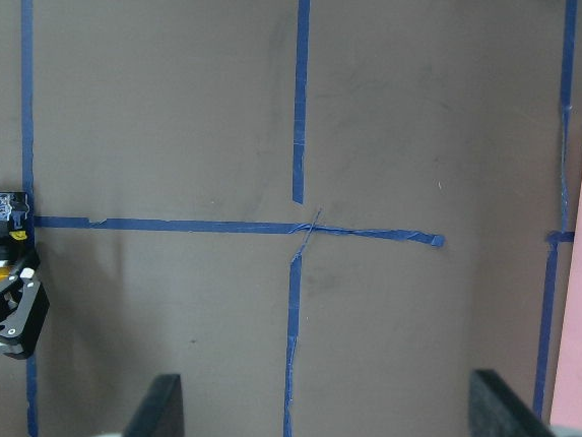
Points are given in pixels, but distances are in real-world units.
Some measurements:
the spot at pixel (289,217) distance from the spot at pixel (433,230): 5.1 inches
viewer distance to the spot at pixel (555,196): 16.8 inches
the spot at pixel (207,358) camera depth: 17.2 inches
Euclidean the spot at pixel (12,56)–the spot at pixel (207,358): 12.6 inches
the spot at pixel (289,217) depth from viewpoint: 16.7 inches
